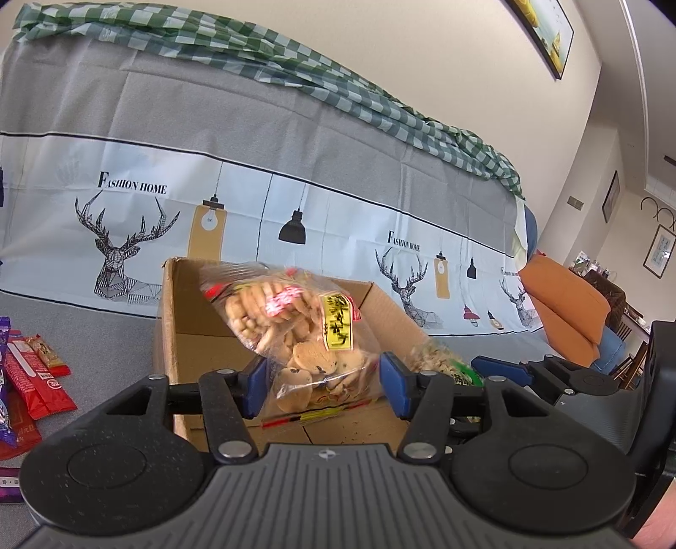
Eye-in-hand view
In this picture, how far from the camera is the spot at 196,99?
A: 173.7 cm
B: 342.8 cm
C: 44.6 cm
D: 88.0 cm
C
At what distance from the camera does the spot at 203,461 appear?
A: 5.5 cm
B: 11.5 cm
A
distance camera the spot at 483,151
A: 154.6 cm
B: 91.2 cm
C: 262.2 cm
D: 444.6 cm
B
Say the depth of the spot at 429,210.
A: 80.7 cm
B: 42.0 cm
A
